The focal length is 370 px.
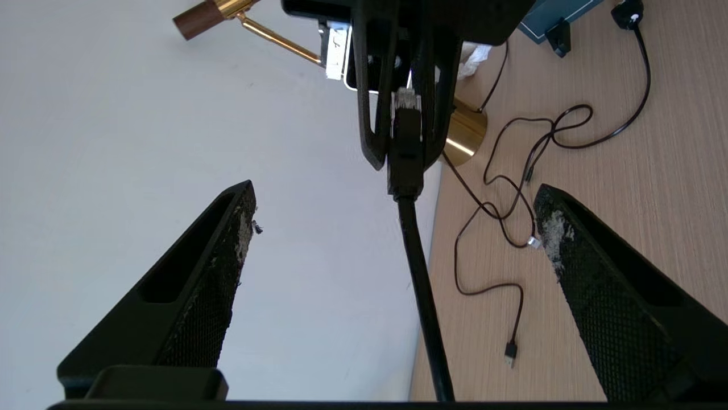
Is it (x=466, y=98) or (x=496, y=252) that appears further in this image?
(x=466, y=98)

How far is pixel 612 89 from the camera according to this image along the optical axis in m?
0.475

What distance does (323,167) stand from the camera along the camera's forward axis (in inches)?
24.49

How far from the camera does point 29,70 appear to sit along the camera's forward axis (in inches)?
18.19

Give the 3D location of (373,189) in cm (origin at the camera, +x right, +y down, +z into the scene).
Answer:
(2.0, -3.4, 66.0)

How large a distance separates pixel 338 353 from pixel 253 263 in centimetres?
18.5

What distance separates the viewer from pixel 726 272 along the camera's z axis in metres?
0.316

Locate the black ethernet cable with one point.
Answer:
(417, 273)

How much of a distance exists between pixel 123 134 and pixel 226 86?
0.165 metres

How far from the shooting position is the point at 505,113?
64.3 centimetres

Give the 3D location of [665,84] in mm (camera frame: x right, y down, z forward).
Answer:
(347, -142, 418)

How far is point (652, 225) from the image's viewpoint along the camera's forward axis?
0.378 meters

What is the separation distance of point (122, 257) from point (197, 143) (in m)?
0.182

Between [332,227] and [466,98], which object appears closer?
[332,227]

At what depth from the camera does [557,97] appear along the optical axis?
55.2 centimetres

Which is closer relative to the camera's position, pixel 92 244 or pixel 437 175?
pixel 92 244

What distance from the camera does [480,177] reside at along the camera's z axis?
0.639 m

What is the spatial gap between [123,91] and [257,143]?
0.619 feet
